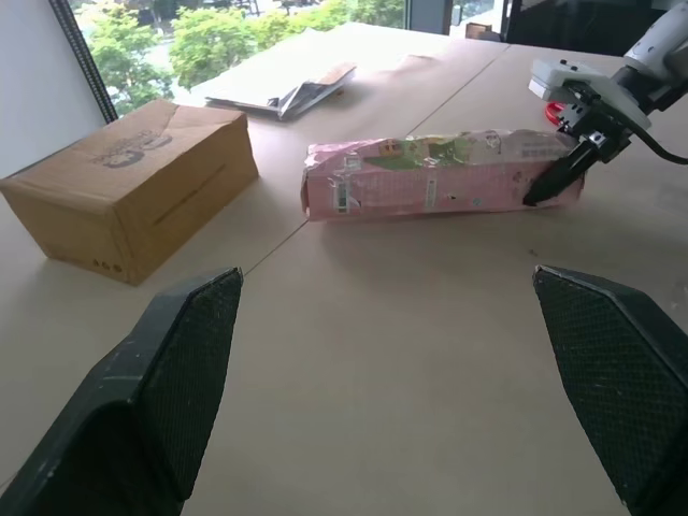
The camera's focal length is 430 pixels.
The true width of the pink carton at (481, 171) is 6.9cm.
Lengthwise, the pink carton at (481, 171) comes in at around 22.1cm.
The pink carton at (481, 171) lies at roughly 38.5cm from the camera.
